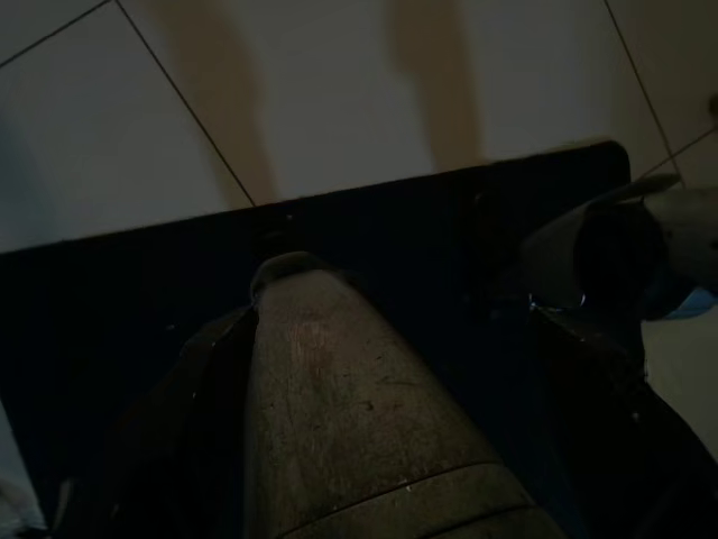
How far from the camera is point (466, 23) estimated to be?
0.58 meters

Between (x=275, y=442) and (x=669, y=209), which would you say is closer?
(x=275, y=442)

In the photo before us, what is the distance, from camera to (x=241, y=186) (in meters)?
0.53

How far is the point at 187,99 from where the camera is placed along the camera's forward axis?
1.657 feet

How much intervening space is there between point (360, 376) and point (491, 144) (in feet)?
1.80

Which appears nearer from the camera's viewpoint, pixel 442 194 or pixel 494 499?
pixel 494 499

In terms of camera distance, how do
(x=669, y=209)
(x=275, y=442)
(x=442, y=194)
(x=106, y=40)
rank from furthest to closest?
(x=442, y=194) → (x=106, y=40) → (x=669, y=209) → (x=275, y=442)

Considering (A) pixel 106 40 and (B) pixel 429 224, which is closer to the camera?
(A) pixel 106 40

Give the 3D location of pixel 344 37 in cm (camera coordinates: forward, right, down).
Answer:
(54.0, -2.2, -27.5)

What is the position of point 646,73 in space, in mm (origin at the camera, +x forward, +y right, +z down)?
(655, 406, -282)

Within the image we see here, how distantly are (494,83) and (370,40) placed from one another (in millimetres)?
169

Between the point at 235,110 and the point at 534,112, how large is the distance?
388mm

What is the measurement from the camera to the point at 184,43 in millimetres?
500

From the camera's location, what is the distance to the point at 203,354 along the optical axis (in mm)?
82

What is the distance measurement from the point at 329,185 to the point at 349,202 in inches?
1.63

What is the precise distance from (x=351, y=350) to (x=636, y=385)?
0.07m

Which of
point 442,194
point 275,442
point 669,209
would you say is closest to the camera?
point 275,442

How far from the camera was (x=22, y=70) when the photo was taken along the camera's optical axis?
46.8 centimetres

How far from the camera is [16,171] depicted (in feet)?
1.55

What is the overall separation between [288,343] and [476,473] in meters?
0.06

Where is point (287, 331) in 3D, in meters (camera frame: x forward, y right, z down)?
(0.133, -0.022, 0.018)

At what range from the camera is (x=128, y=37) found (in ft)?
1.60

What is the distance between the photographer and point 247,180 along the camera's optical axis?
20.66 inches
